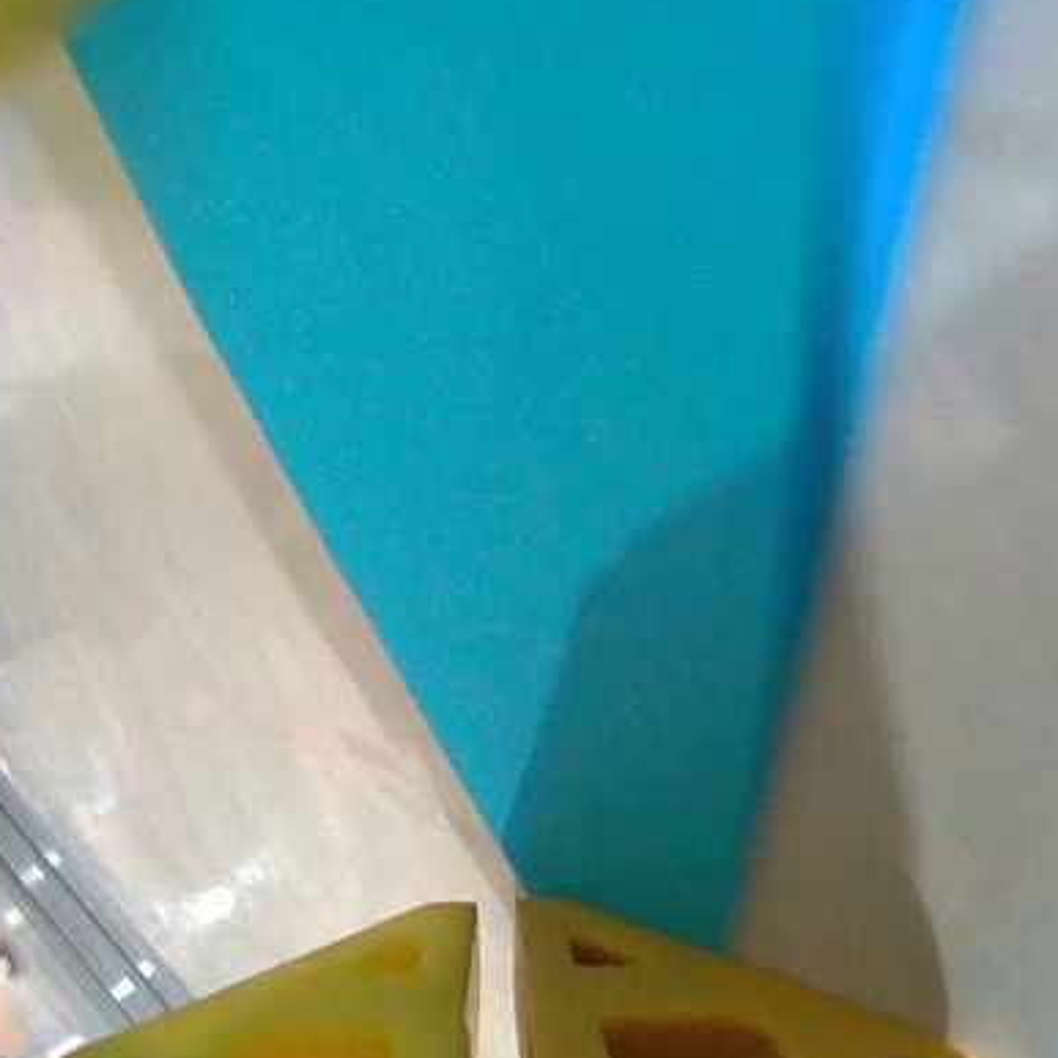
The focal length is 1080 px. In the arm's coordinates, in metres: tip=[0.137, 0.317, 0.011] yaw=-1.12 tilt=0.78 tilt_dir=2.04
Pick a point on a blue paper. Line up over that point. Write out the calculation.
Blue paper: at (576, 308)
Going straight down, the gripper lands at: (522, 941)
Offset right in the picture: about 0.007 m
Offset up in the picture: about 0.058 m
Picture right, in the arm's axes = (cos(yaw), sin(yaw)) = (cos(-1.12), sin(-1.12)) = (0.436, -0.900)
Picture up, in the arm's axes = (-sin(yaw), cos(yaw)) = (0.900, 0.436)
Move = offset right * picture right + offset up * picture up = 0.007 * (0.436, -0.900) + 0.058 * (0.900, 0.436) = (0.055, 0.019) m
Goal = tip + move = (0.137, 0.317) + (0.055, 0.019) = (0.192, 0.336) m
Length of the move = sqrt(0.055^2 + 0.019^2) = 0.058 m
Lined up to begin with (within 0.02 m)? 0.058 >= 0.02, so no
